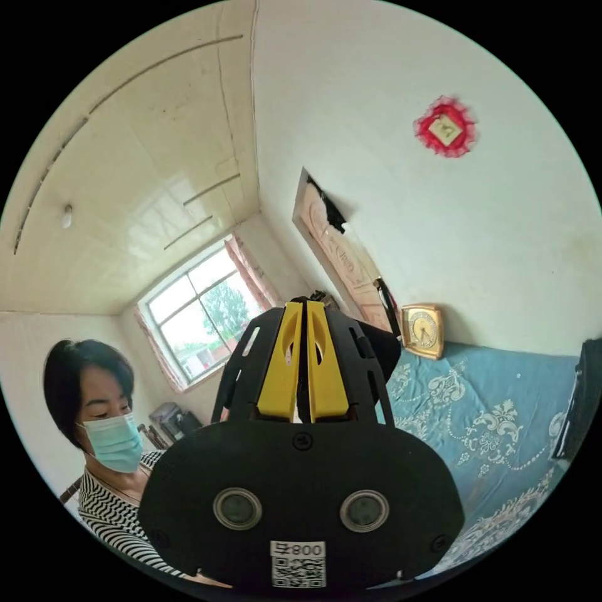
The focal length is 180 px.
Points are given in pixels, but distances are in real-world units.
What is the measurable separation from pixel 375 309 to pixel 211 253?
3476mm

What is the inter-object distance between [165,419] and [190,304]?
8.006 feet

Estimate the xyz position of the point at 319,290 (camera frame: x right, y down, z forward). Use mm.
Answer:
(259, -274, 2887)

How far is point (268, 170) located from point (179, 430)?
4735 mm

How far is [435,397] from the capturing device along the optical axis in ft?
2.17

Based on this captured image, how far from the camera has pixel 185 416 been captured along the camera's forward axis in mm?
2641

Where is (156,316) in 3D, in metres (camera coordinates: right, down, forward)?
(-3.360, 0.236, 3.176)

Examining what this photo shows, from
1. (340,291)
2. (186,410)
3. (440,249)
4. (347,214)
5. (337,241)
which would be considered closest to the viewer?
(440,249)

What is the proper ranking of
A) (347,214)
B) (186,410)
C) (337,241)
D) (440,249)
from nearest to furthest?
(440,249) < (347,214) < (337,241) < (186,410)

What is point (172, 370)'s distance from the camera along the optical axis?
2966mm

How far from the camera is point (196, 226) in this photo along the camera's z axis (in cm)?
266.2

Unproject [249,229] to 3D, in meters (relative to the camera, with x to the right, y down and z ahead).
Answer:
(-1.133, -1.604, 3.348)

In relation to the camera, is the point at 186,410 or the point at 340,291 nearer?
the point at 340,291

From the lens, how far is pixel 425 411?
0.63 metres

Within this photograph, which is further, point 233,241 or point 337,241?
point 233,241

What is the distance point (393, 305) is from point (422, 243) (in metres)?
0.65

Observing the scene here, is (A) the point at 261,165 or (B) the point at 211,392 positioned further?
(B) the point at 211,392

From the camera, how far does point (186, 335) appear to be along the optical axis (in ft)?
10.60

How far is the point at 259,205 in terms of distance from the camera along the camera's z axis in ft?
10.44

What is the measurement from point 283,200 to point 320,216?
0.74 m

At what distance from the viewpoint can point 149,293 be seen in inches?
120.52

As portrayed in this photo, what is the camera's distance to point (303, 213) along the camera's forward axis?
208.0cm

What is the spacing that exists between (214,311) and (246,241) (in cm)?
159.0
